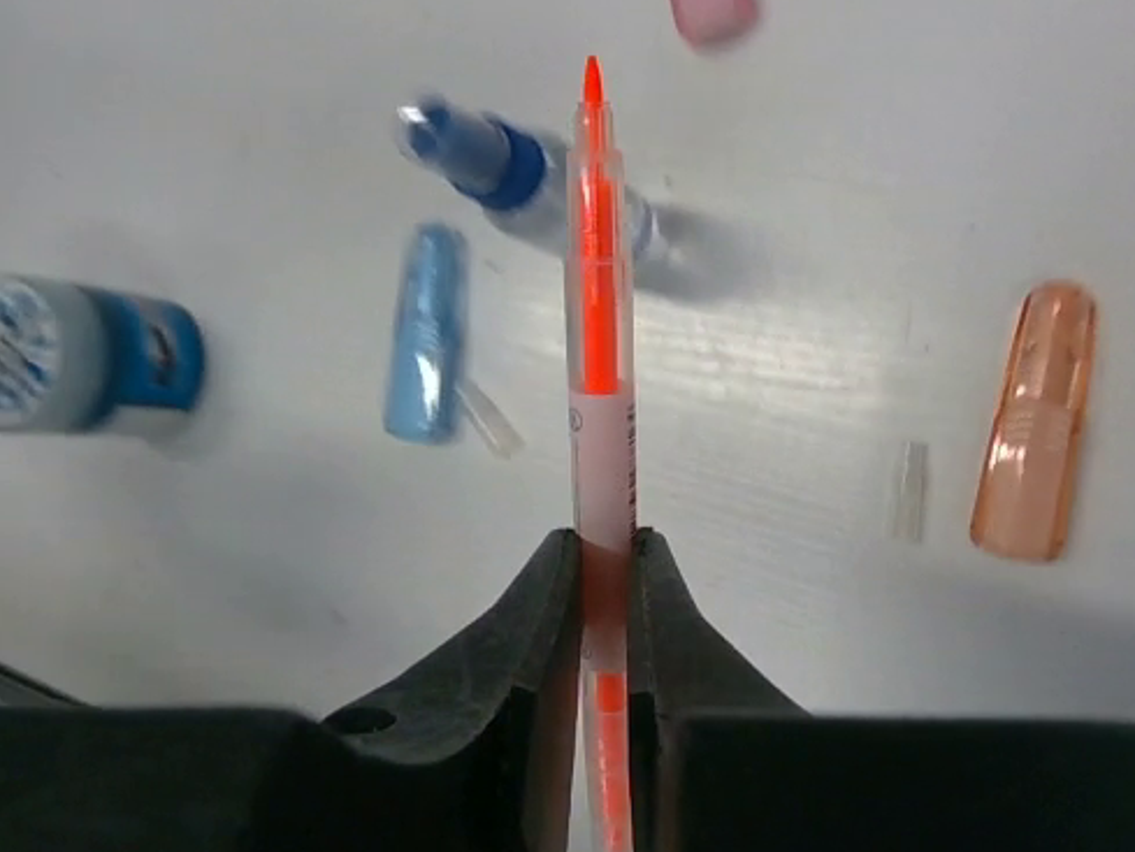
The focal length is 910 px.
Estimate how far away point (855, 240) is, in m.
0.305
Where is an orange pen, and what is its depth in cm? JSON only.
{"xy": [599, 270], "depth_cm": 12.7}
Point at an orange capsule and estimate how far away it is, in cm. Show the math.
Location: (1022, 514)
Opposite edges: (1014, 558), (1060, 281)
Apparent size = √((1060 - 1014)² + (558 - 281)²) = 281 px
True size ≈ 8.5 cm
Depth = focal length × true size / apparent size = 910 × 8.5 / 281 = 27.5 cm
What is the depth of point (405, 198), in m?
0.370
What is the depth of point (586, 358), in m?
0.129
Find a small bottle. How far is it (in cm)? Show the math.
Location: (56, 358)
Opposite edges: (76, 433), (81, 287)
Apparent size = √((81 - 76)² + (433 - 287)²) = 146 px
True size ≈ 5.9 cm
Depth = focal length × true size / apparent size = 910 × 5.9 / 146 = 36.8 cm
